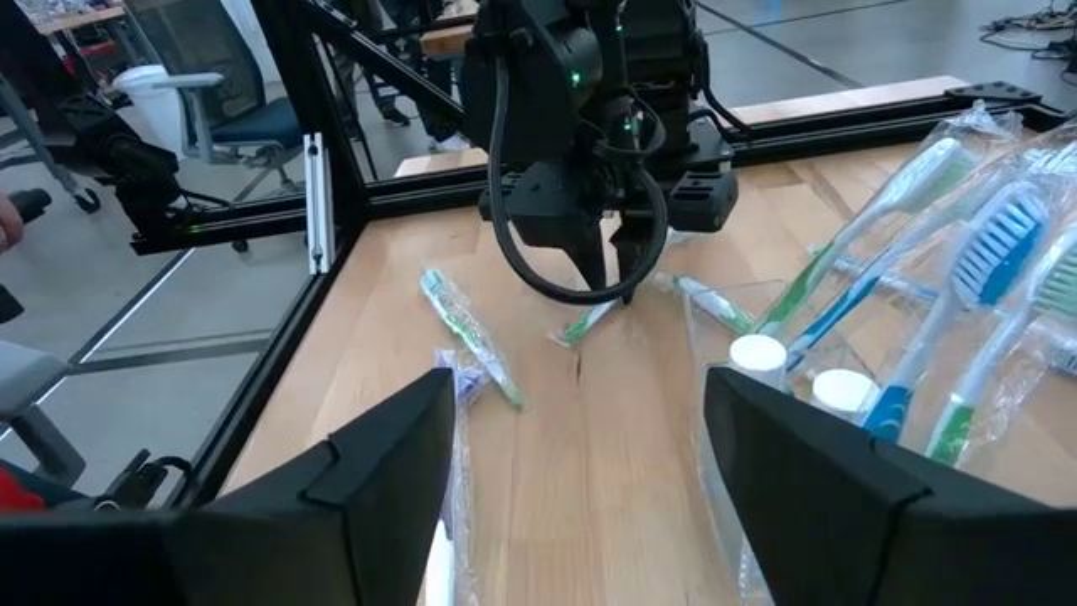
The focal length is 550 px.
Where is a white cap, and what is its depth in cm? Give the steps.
Location: (758, 352)
Edge pixels: (733, 344), (784, 367)
Size in pixels = √((784 - 733)² + (367 - 344)²) = 56 px
Real size ≈ 2.2 cm
Distance = focal length × real size / size in pixels = 550 × 2.2 / 56 = 21.6 cm
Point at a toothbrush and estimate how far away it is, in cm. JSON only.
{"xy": [1052, 283], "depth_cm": 15.9}
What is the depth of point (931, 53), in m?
3.24
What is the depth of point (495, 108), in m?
0.27
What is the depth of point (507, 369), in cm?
38.7
